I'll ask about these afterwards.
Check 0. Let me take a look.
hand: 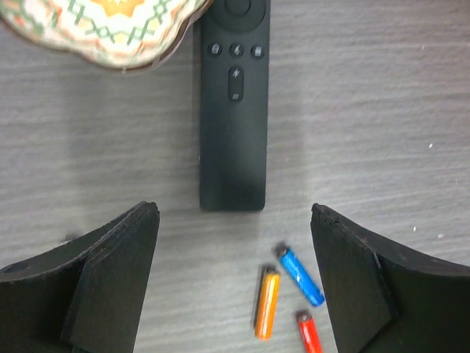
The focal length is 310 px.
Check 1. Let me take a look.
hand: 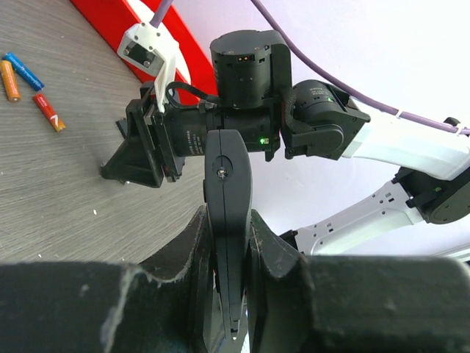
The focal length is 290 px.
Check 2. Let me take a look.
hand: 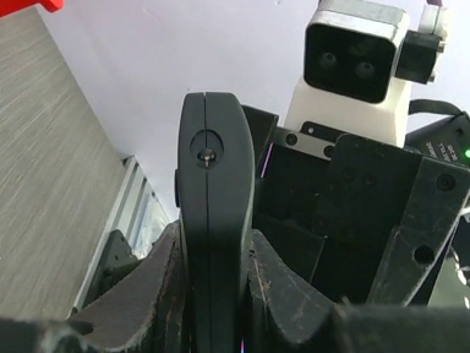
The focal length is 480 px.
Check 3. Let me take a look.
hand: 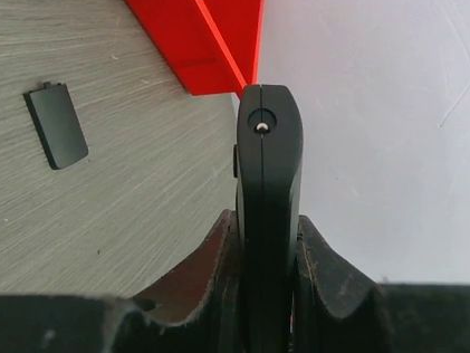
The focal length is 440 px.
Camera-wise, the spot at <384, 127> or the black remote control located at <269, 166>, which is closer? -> the black remote control located at <269, 166>
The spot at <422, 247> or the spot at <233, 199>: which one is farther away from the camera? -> the spot at <422, 247>
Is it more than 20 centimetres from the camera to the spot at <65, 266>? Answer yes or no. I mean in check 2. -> yes
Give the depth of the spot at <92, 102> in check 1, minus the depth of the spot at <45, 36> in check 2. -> -23.6 centimetres
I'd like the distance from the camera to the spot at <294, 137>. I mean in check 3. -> 9.1 centimetres
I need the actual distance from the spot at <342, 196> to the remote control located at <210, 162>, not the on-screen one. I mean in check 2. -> 14.4 centimetres
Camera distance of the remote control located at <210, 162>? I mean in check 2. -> 9.0 centimetres
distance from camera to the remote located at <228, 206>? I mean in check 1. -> 9.0 centimetres
